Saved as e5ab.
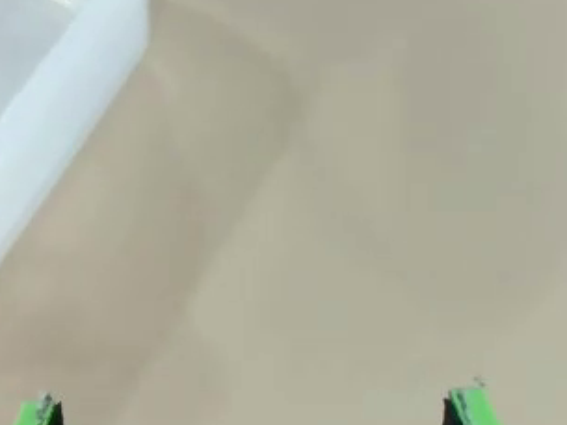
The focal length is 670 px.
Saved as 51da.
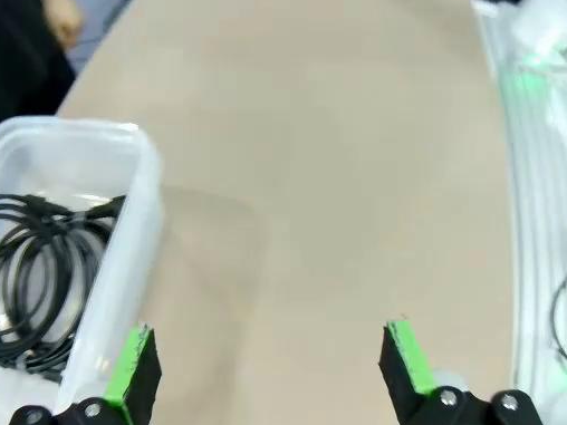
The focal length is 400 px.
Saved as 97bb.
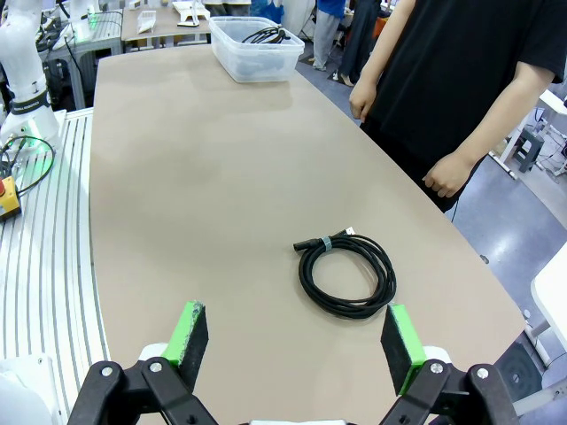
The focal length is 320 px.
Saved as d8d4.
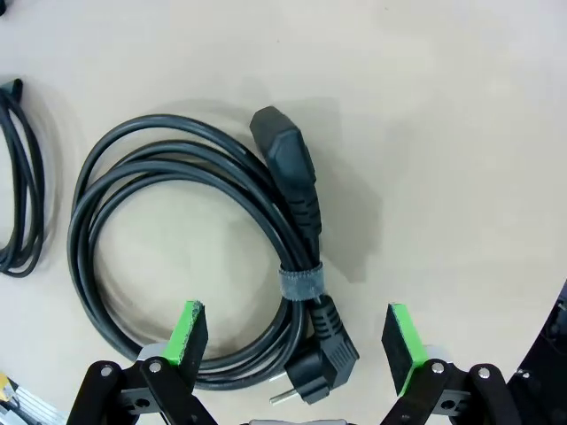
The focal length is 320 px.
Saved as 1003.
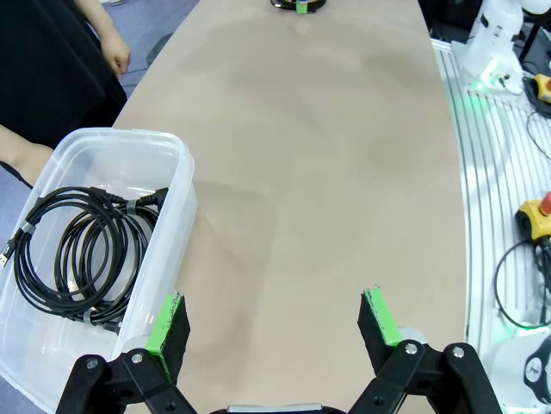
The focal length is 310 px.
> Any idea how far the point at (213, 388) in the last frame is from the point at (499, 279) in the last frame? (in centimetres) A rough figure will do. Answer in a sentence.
Taking depth into account, the point at (213, 388) in the last frame and the point at (499, 279) in the last frame are 54 cm apart.
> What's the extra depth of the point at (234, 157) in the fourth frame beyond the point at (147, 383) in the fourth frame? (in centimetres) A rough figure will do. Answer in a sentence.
The distance from the camera to the point at (234, 157) in the fourth frame exceeds that to the point at (147, 383) in the fourth frame by 6 cm.
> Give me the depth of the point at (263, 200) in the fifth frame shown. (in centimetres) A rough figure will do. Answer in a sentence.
The depth at the point at (263, 200) in the fifth frame shown is 42 cm.
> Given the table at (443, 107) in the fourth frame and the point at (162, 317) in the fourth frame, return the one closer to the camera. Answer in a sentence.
The table at (443, 107) in the fourth frame and the point at (162, 317) in the fourth frame differ in depth, and the closer of them is the table at (443, 107) in the fourth frame.
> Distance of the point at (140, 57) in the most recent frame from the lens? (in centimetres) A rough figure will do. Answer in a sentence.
The distance from the camera to the point at (140, 57) in the most recent frame is 181 cm.
